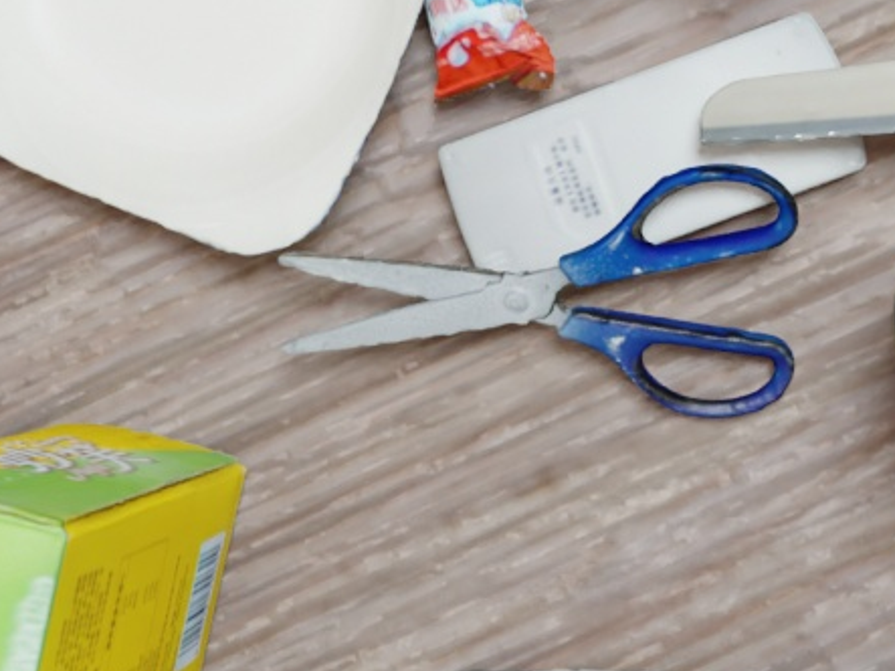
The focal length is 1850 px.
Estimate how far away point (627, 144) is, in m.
0.599
